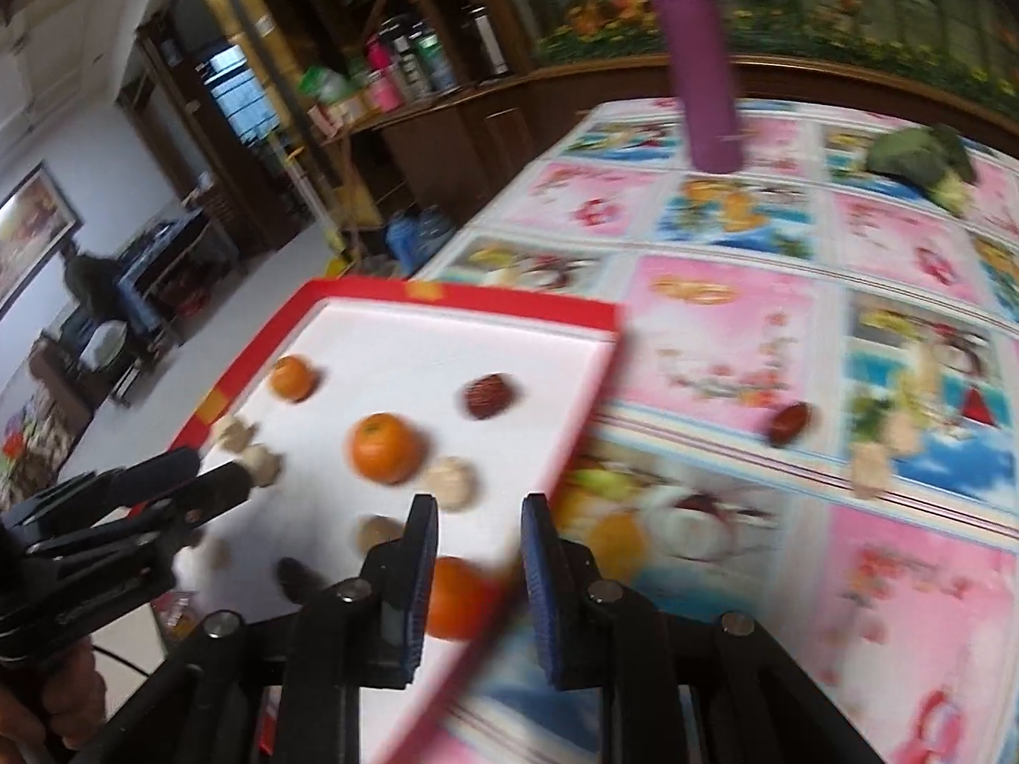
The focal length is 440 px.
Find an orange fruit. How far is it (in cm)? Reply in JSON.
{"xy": [383, 448], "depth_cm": 20.2}
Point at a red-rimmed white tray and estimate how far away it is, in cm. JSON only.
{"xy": [387, 345], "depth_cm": 29.7}
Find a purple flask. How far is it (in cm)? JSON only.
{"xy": [714, 142], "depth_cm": 30.9}
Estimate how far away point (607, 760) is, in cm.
4.0
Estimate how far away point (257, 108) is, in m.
3.979
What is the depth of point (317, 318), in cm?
35.6
